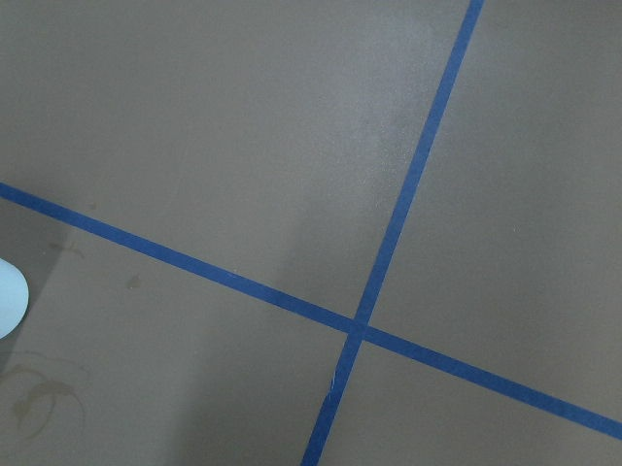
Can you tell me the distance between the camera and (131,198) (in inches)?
12.73

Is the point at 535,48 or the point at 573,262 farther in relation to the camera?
the point at 535,48

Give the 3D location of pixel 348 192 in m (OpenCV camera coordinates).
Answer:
(0.027, -0.028, 0.319)

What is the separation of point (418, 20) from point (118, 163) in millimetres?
255

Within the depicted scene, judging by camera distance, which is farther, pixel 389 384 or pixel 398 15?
pixel 398 15

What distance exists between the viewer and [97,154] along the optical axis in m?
0.332

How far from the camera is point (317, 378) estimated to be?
0.291m

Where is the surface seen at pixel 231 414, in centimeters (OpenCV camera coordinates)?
(-5.1, 11.7, 28.7)

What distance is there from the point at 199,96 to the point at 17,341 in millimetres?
214

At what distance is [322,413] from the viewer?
285mm

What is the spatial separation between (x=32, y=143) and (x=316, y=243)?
8.94 inches

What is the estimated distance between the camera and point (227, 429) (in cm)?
28.5

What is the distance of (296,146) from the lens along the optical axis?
0.329m

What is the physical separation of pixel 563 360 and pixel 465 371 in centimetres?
6.4

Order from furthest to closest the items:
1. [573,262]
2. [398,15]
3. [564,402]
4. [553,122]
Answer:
[398,15], [553,122], [573,262], [564,402]

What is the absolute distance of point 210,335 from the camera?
299 millimetres

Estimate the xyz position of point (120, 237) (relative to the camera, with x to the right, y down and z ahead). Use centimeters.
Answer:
(-13.4, 0.4, 31.7)

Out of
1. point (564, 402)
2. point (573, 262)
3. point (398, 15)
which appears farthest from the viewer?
point (398, 15)

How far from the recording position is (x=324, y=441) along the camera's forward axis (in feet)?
0.924

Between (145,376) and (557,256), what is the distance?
0.943ft

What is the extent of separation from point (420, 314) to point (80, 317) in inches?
9.04

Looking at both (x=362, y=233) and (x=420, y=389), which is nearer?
(x=420, y=389)

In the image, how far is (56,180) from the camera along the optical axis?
0.329 meters
